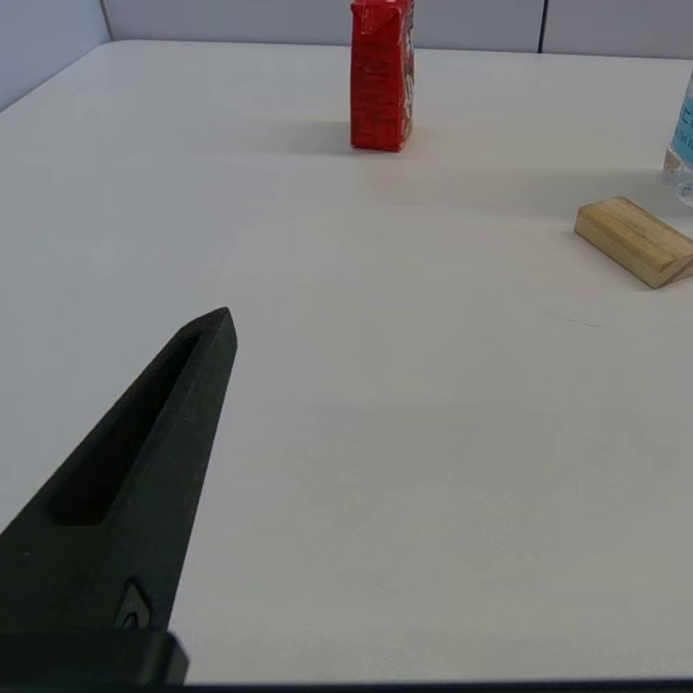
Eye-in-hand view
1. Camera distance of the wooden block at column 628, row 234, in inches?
approx. 12 inches
